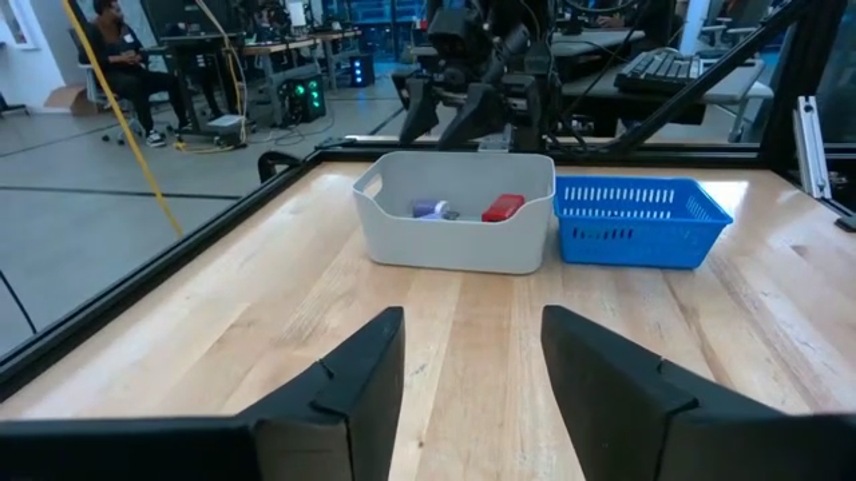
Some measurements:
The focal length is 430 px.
hmm, the red block at pixel (x=503, y=205)... left of my hand or right?
Answer: right
gripper pushed 20 cm where it points... still short of the red block at pixel (x=503, y=205)?
Answer: yes
Compute the lateral displacement of the blue tray at pixel (x=637, y=221) from the center of the fingertips.
Answer: 17 cm right
Would the hand remain short of the blue tray at pixel (x=637, y=221) following a 11 cm forward move along its axis?
Answer: yes
